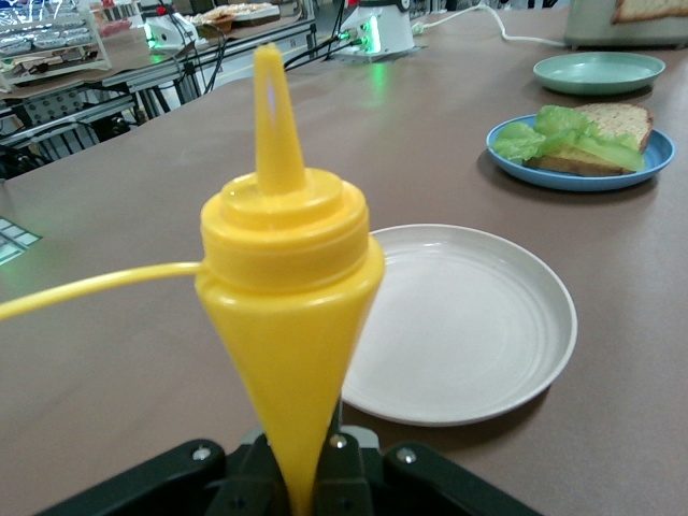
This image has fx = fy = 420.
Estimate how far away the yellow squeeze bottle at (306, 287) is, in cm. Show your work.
Actual size: about 3.9 cm
Opposite edges: (206, 257), (369, 306)
Size in the image = sqrt((369 - 206)^2 + (306 - 257)^2) = 170 px
Depth = focal length * actual size / size in the image = 420 * 3.9 / 170 = 9.6 cm
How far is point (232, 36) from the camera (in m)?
1.708
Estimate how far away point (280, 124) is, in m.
0.087
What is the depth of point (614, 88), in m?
0.661
